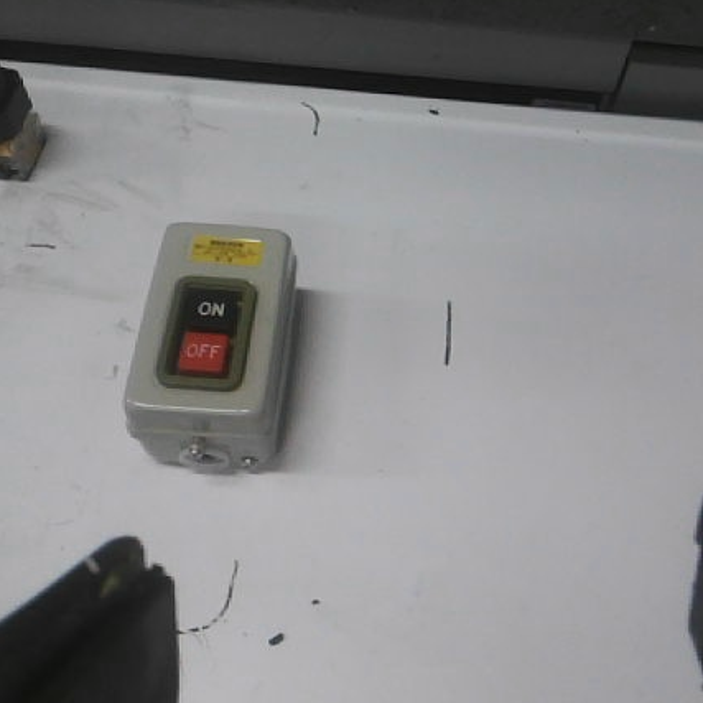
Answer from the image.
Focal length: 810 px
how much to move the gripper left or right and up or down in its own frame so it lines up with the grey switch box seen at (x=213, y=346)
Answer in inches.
left: 3.3, then down: 1.3
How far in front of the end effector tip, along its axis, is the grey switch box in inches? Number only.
8.1
